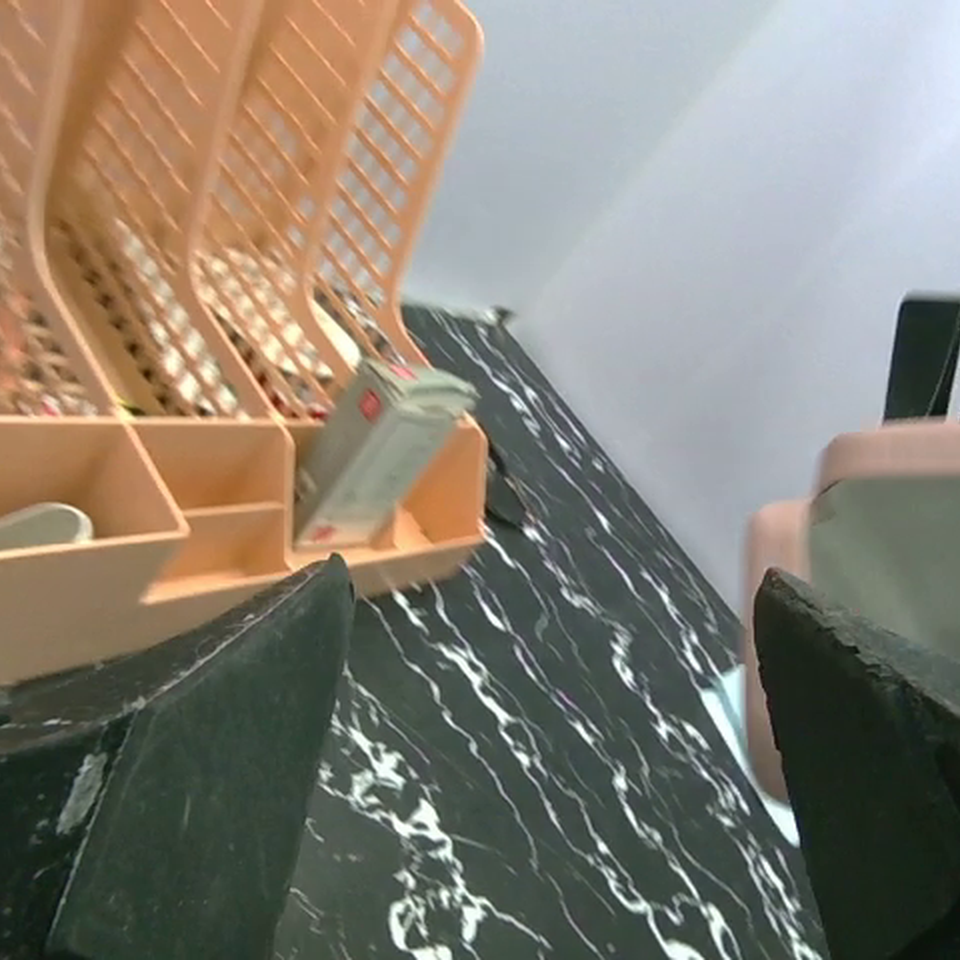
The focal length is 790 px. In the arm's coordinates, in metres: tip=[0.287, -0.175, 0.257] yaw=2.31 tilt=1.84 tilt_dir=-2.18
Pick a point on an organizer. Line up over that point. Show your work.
Organizer: pixel (187, 189)
Where the gripper would land: below the image
Gap right in the image: about -0.171 m
Gap up in the image: about 0.328 m
Image right, in the arm's axes = (cos(yaw), sin(yaw)) = (cos(2.31), sin(2.31)) = (-0.674, 0.739)
Image up, in the arm's axes = (-sin(yaw), cos(yaw)) = (-0.739, -0.674)
Move = gap right * image right + gap up * image up = -0.171 * (-0.674, 0.739) + 0.328 * (-0.739, -0.674) = (-0.127, -0.347) m
New position = tip + move = (0.287, -0.175) + (-0.127, -0.347) = (0.160, -0.522) m
Length of the move = sqrt((-0.127)^2 + (-0.347)^2) = 0.370 m
Lined up before moving (within 0.02 m)? 0.370 >= 0.02, so no
